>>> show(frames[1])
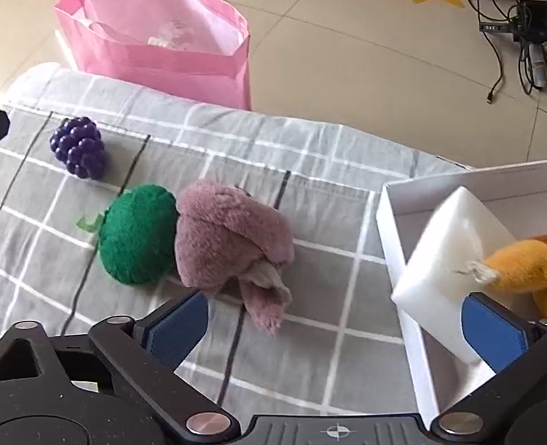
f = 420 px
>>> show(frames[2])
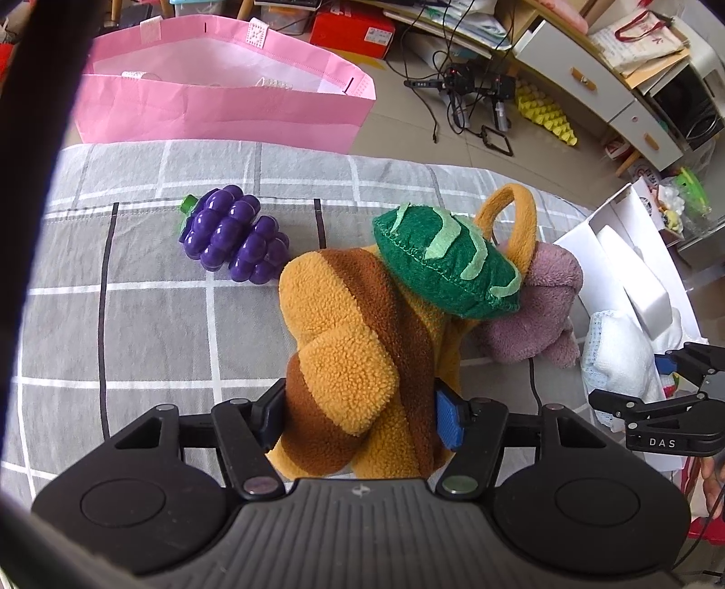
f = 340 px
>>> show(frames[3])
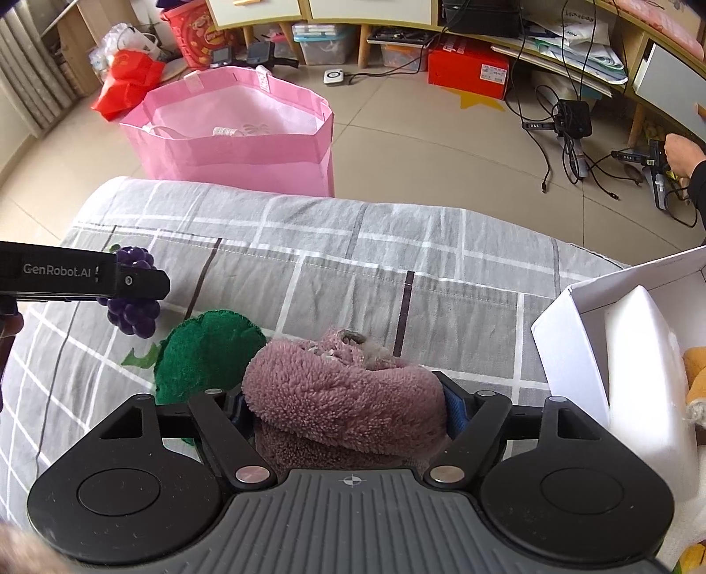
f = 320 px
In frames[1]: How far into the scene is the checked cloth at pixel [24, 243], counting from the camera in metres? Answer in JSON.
{"estimate_m": 0.335}
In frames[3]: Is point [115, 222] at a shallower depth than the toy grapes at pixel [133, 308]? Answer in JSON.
{"estimate": false}
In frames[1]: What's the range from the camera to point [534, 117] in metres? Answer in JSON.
{"estimate_m": 0.668}
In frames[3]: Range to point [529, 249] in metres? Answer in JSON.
{"estimate_m": 0.184}
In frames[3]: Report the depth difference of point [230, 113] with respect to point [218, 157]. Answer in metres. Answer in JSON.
{"estimate_m": 0.094}
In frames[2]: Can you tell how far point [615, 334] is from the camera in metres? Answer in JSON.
{"estimate_m": 0.231}
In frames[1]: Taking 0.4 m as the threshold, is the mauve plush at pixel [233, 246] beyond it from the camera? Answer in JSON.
{"estimate": false}
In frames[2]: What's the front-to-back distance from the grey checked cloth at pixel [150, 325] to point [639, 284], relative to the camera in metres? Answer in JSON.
{"estimate_m": 0.089}
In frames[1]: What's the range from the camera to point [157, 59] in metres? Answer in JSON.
{"estimate_m": 0.390}
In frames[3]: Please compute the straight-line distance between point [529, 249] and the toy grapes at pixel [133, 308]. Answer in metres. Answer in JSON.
{"estimate_m": 0.243}
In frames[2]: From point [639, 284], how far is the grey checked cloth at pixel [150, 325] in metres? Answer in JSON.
{"estimate_m": 0.378}
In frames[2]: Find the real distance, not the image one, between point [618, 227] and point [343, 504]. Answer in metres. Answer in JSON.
{"estimate_m": 0.508}
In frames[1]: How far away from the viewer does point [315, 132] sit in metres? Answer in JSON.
{"estimate_m": 0.350}
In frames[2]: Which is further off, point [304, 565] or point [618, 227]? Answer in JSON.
{"estimate": "point [618, 227]"}
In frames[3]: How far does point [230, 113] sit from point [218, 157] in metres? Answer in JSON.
{"estimate_m": 0.152}
